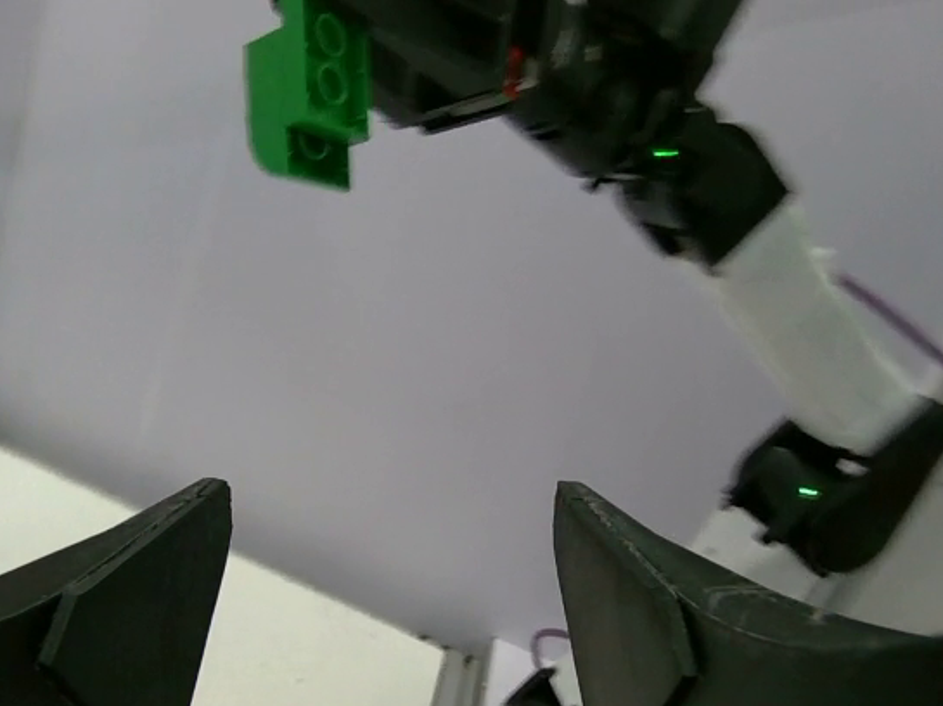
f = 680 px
1. Estimate the distance between the fingertips and the green lego.
approximately 0.147m
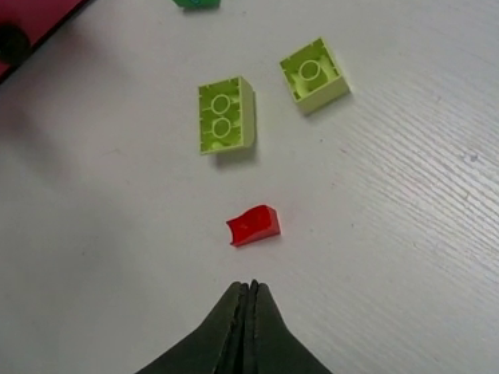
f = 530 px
2. Estimate the distance between the fingertips and the small green brick at column 228, row 109.
approximately 0.211m
